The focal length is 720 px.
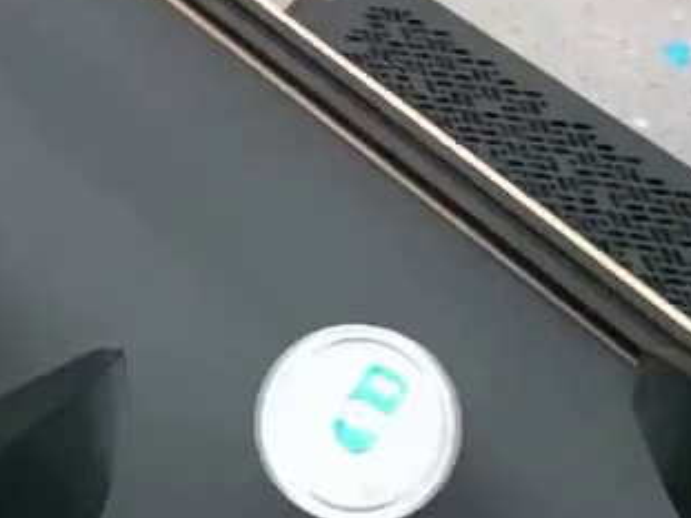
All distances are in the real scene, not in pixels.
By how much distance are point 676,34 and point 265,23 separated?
118.4 cm

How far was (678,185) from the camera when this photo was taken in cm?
64.5

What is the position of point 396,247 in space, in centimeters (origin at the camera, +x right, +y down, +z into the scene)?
(2.4, -0.5, 35.0)

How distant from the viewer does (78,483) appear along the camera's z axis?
8.8 cm

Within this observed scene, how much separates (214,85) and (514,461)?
239 millimetres

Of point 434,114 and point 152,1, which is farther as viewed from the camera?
point 434,114

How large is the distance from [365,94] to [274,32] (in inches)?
2.42

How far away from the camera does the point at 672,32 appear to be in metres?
1.326

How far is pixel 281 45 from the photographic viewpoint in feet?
1.214

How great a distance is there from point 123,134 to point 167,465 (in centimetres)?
17.0

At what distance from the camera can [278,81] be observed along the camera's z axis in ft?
1.232

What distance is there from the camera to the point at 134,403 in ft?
1.093

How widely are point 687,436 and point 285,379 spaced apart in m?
0.120

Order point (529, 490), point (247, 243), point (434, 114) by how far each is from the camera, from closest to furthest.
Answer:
point (529, 490) < point (247, 243) < point (434, 114)

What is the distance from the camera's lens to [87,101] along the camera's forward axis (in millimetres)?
379

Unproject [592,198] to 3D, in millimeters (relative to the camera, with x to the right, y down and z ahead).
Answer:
(217, -53, 644)

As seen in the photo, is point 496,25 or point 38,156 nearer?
point 38,156

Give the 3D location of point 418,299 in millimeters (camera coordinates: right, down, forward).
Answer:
(34, 19, 343)

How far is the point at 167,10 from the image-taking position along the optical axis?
39.3 centimetres

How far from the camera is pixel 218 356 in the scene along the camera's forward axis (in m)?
0.339

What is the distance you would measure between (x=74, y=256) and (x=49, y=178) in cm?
4.6

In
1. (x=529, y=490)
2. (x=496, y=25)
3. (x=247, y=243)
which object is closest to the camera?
(x=529, y=490)

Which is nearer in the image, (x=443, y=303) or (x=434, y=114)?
(x=443, y=303)
